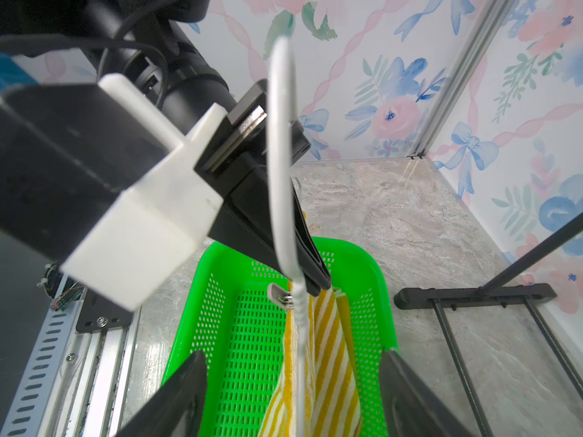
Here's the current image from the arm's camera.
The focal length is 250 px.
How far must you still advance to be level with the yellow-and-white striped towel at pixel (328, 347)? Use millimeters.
165mm

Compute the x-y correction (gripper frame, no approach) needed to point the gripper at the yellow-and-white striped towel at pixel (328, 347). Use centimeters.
right by 4cm; down by 20cm

